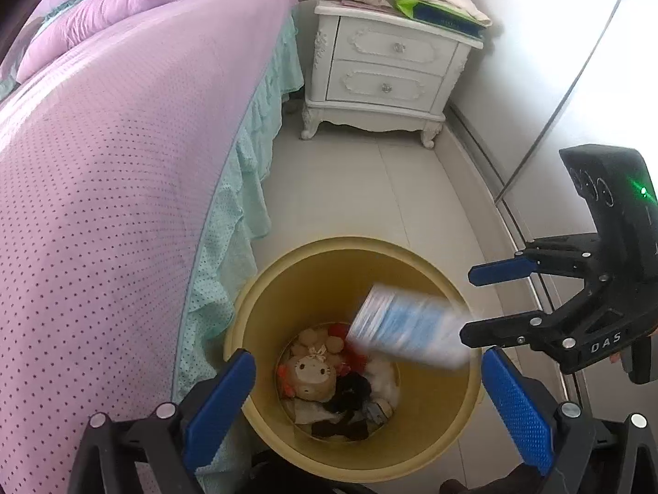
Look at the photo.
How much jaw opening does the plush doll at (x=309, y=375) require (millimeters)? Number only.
89

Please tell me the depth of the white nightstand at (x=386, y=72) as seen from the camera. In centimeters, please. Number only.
72.6

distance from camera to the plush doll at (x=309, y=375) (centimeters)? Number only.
47.4

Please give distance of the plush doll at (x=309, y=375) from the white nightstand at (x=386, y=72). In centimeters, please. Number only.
85.6

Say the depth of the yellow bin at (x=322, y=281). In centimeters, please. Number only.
39.3

